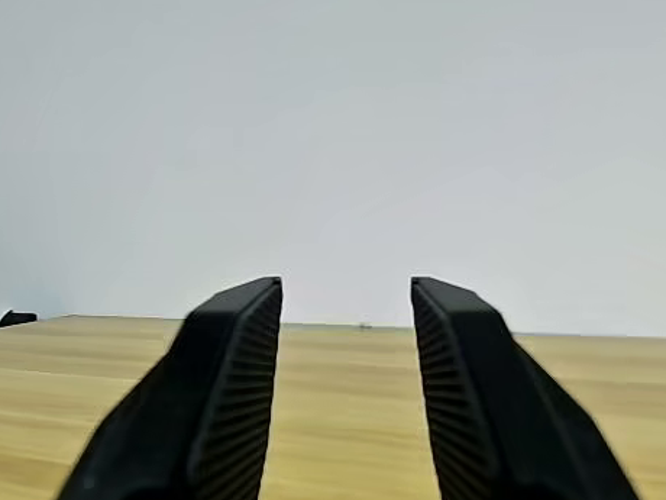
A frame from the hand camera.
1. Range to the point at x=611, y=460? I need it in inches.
2.2
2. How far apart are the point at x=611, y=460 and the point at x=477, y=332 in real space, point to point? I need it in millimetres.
23
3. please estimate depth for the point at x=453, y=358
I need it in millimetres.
67
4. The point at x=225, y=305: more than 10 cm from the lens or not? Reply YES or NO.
NO
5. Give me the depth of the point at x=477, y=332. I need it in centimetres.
6.9
